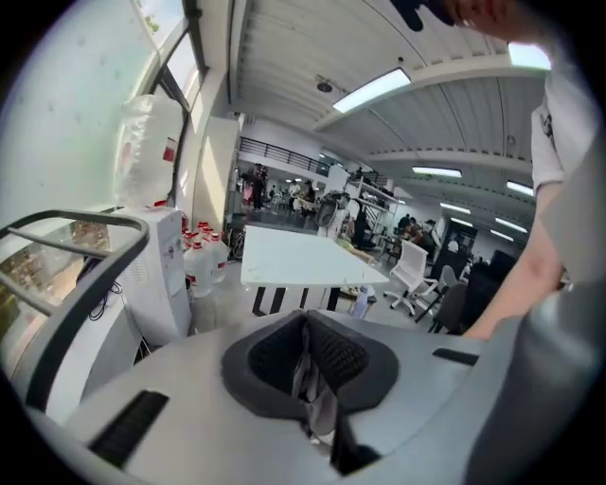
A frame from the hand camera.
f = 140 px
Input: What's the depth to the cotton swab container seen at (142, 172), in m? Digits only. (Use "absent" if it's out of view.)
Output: absent
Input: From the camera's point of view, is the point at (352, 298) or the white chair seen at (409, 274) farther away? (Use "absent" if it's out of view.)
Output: white chair seen at (409, 274)
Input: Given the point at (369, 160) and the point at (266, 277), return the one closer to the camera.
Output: point at (266, 277)
